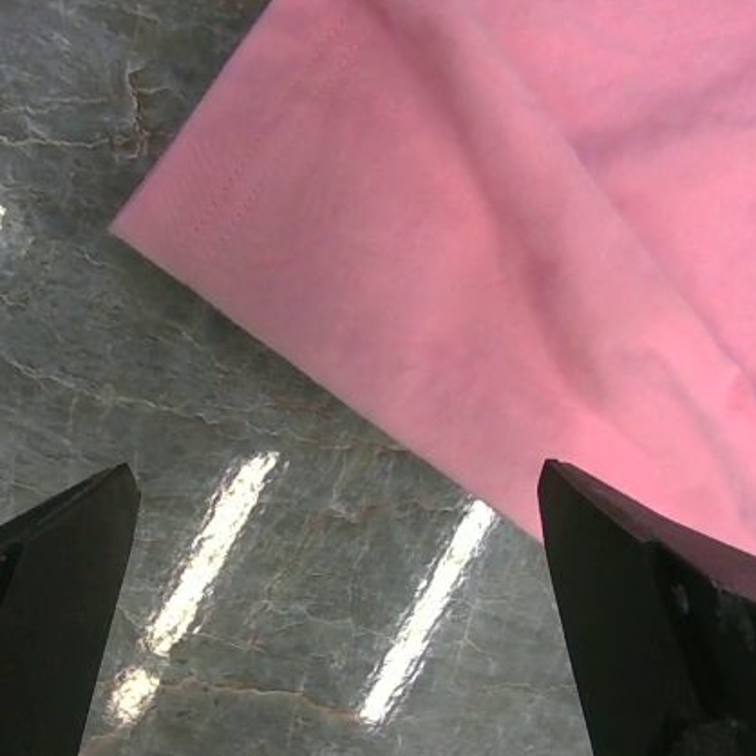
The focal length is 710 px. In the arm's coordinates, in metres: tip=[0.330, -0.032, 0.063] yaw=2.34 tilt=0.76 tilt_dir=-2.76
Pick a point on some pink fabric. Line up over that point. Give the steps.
Pink fabric: pixel (576, 210)
Spot straight below the gripper: (272, 429)
Gap right in the image ≈ 0.074 m
Gap up in the image ≈ 0.059 m
Image right, in the arm's axes = (cos(yaw), sin(yaw)) = (cos(2.34), sin(2.34)) = (-0.696, 0.718)
Image up, in the arm's axes = (-sin(yaw), cos(yaw)) = (-0.718, -0.696)
Move = gap right × image right + gap up × image up = 0.074 × (-0.696, 0.718) + 0.059 × (-0.718, -0.696) = (-0.094, 0.012) m
Target = tip + move = (0.330, -0.032) + (-0.094, 0.012) = (0.236, -0.020) m
Length of the move = √((-0.094)² + 0.012²) = 0.095 m
Lined up to begin with (within 0.02 m)? 0.095 ≥ 0.02, so no
